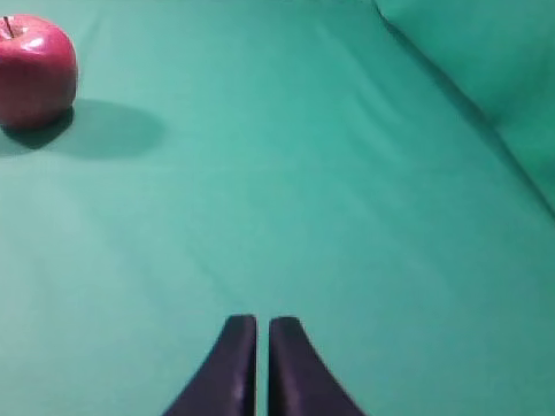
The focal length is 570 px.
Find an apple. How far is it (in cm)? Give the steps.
Pixel: (18, 66)
Opposite edges: (14, 15), (23, 128)
Span in the image = sqrt((23 - 14)^2 + (128 - 15)^2) = 113 px
True span: about 8.1 cm
Distance = focal length * true span / span in the image = 570 * 8.1 / 113 = 40.9 cm
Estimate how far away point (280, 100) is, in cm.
47.7
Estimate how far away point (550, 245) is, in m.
0.35
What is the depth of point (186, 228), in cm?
34.9
